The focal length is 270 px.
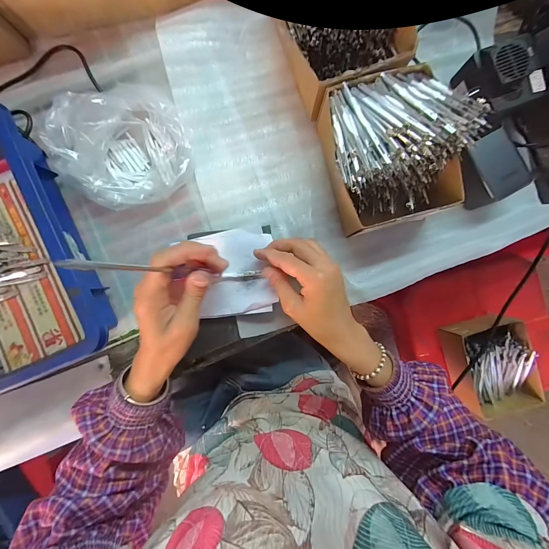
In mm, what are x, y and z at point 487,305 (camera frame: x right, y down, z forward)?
(374, 55, 471)

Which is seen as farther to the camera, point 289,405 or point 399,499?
point 289,405

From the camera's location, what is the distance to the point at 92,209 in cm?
35.6

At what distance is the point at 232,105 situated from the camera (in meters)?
0.354

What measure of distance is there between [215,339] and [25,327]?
0.820ft

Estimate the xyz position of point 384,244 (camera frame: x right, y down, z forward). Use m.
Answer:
(0.150, -0.040, 0.364)

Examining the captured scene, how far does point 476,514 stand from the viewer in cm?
23.2

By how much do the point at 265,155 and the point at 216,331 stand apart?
239mm

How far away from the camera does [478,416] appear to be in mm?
453

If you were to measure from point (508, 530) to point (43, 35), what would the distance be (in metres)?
0.717

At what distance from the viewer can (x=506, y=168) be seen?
0.311 metres

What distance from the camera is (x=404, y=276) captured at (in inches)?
13.27

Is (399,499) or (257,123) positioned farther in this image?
(257,123)

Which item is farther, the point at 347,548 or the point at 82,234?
the point at 82,234

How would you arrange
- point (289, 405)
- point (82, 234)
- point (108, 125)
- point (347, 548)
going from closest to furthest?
point (347, 548) → point (108, 125) → point (82, 234) → point (289, 405)

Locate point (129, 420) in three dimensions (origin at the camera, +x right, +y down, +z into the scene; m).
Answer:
(-0.141, 0.141, 0.260)

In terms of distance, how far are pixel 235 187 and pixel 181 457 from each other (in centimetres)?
43.2

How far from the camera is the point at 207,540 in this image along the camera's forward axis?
0.754 feet

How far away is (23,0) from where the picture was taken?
0.994ft

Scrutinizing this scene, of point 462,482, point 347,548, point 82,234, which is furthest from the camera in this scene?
point 82,234

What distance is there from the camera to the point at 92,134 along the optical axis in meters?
0.320

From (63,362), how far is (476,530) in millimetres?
414

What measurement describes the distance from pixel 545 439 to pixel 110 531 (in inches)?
56.14
